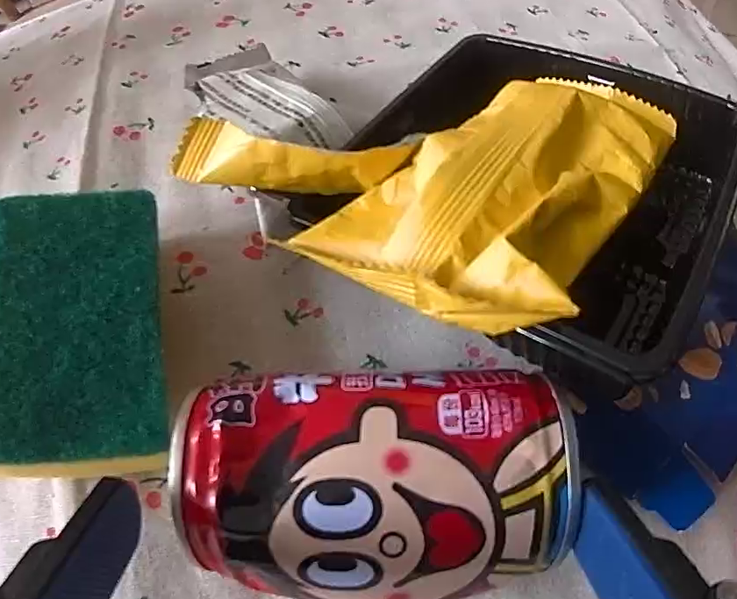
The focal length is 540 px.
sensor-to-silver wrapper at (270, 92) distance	17.8 cm
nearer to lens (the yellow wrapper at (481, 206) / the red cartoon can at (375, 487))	the red cartoon can
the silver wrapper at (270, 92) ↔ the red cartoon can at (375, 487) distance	14.0 cm
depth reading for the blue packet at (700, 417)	13.8 cm
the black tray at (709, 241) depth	11.4 cm
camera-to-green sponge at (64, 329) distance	12.9 cm
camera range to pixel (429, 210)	12.0 cm
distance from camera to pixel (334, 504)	9.6 cm
